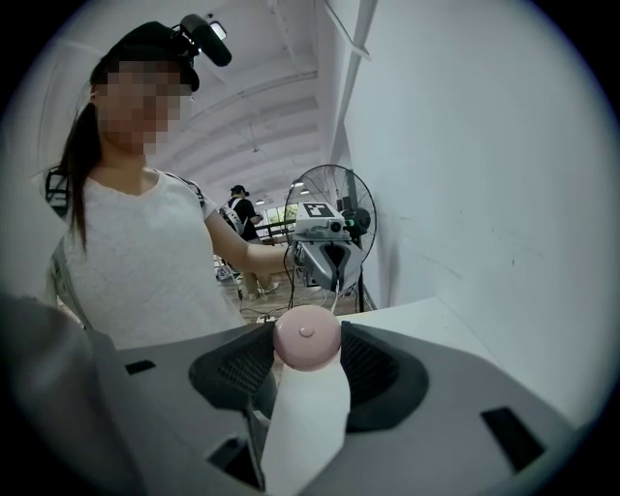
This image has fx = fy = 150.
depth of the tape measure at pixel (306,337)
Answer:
0.10 m
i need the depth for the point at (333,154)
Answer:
2.21 m
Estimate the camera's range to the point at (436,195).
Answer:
0.41 m
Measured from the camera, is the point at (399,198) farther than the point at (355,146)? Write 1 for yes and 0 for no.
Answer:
0
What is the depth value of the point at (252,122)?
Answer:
2.41 m
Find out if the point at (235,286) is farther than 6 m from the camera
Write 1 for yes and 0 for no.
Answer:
0
